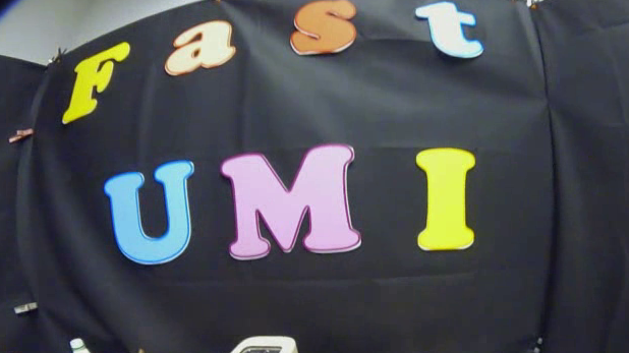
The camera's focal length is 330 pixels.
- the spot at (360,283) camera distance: 33.4 inches.
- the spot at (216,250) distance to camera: 35.5 inches.
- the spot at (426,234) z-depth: 33.5 inches.
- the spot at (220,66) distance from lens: 38.7 inches.
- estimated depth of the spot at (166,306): 35.2 inches.
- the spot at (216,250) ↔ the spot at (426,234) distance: 23.7 inches.
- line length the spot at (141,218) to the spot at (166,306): 12.7 inches.
